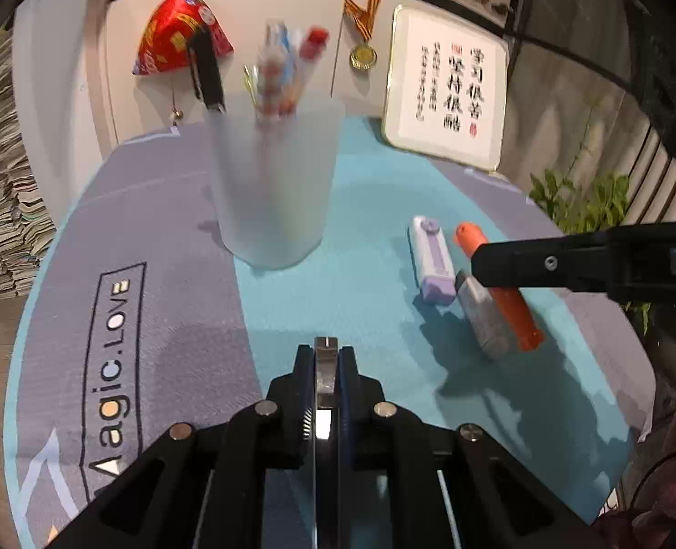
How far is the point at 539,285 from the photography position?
84 mm

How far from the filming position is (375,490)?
3.62 inches

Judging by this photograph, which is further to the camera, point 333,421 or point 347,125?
point 347,125

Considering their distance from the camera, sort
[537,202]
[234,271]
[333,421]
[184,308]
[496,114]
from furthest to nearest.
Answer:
[537,202] → [496,114] → [234,271] → [184,308] → [333,421]

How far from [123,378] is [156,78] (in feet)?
2.007

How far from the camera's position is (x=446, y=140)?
340 millimetres

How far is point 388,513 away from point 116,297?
190 mm

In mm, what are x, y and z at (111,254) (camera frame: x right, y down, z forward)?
(-167, -17, 156)

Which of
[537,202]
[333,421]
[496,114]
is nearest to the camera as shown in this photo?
[333,421]

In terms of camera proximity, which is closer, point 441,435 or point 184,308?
point 441,435

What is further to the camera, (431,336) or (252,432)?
(431,336)

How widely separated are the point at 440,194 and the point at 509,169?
0.740 meters

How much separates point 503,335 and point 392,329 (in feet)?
0.223

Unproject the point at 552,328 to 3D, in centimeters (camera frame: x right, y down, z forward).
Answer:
(17.1, 4.1, 17.1)

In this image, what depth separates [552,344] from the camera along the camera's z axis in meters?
0.160

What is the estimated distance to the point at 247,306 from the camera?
0.487 ft

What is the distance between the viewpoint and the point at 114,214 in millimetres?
184

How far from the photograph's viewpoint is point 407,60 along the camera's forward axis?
0.292 metres

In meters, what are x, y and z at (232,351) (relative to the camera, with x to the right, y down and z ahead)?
(-0.052, 0.038, 0.128)

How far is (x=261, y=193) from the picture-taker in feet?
0.426

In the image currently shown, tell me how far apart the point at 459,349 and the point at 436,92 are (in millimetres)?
347

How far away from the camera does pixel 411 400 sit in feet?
0.409

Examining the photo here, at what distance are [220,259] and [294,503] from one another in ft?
0.475
